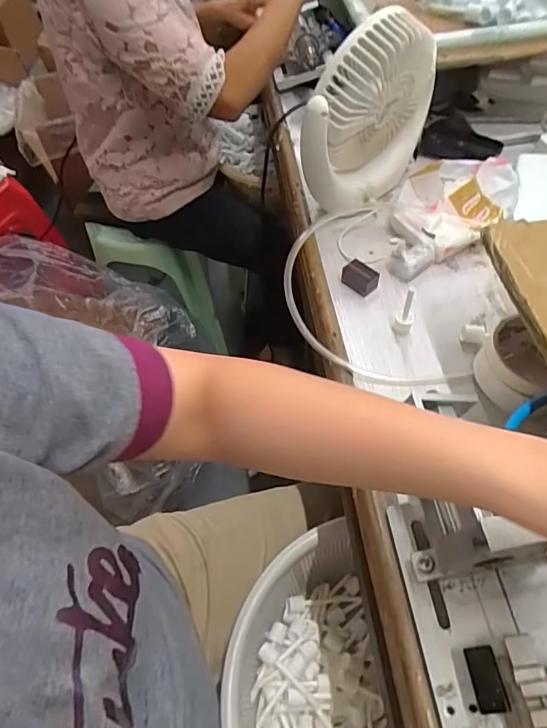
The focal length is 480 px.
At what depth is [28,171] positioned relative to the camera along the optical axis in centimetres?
140.3

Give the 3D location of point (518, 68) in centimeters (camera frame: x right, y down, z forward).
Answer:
(37.5, -45.3, 72.8)

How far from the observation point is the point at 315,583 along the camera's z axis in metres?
0.629

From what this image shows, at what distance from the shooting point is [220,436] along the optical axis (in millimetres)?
300

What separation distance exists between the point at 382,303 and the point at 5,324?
1.369ft

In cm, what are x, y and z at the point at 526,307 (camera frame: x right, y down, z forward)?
(19.3, -4.3, 36.2)

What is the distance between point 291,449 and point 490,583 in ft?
0.621

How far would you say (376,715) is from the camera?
541 millimetres

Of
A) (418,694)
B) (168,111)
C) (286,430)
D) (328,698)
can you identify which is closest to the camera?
(286,430)

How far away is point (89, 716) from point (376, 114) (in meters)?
0.580

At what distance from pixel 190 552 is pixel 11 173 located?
113.7cm

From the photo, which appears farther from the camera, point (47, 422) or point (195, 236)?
point (195, 236)

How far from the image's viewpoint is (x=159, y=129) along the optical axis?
838mm

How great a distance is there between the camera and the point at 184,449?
30.9 cm

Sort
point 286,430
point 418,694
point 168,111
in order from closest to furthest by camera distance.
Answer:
point 286,430 → point 418,694 → point 168,111

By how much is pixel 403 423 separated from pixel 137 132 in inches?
30.89

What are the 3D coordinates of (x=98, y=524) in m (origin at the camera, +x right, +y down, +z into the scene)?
(-0.098, 0.090, 0.266)

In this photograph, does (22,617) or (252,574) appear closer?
(22,617)

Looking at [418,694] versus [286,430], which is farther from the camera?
[418,694]

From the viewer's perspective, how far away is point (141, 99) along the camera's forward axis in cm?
78.1

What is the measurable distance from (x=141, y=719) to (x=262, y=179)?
93.2 cm

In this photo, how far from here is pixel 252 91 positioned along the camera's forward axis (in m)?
0.771

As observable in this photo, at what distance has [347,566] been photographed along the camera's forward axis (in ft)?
2.069
